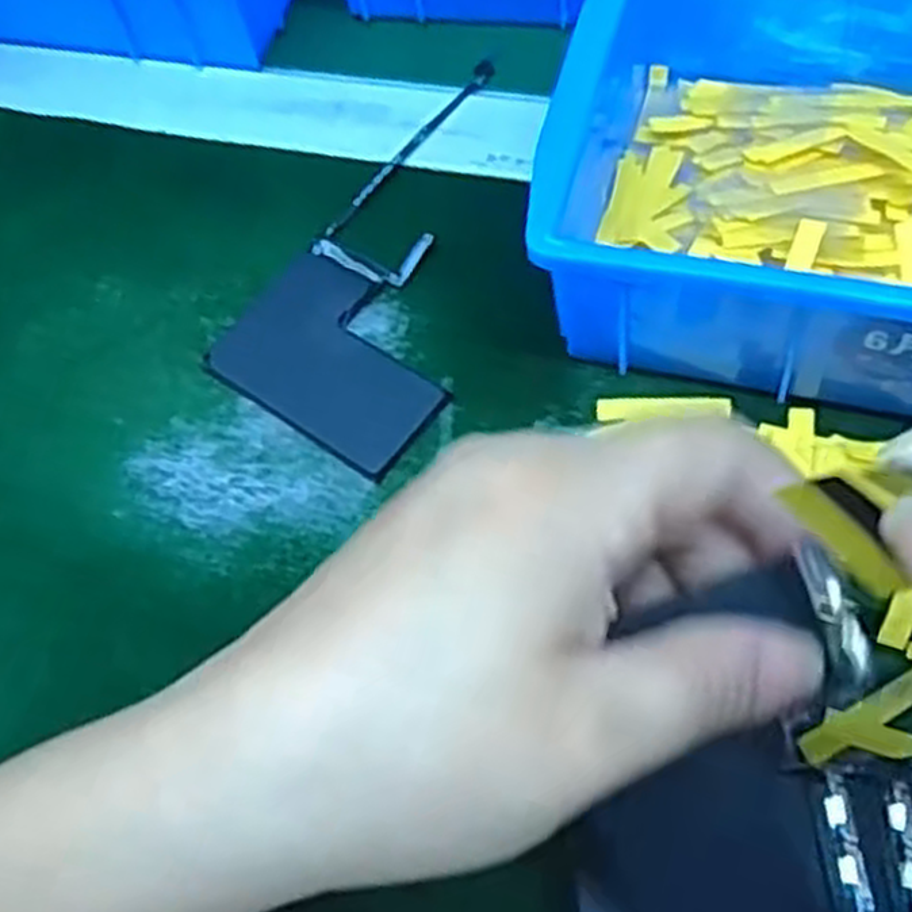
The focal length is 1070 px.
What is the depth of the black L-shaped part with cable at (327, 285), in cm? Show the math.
Edges: (493, 71), (207, 371)
True size ≈ 14.2 cm
Size in pixels = √((493 - 207)² + (371 - 71)²) = 414 px
Depth = focal length · true size / size in pixels = 1070 · 14.2 / 414 = 36.7 cm
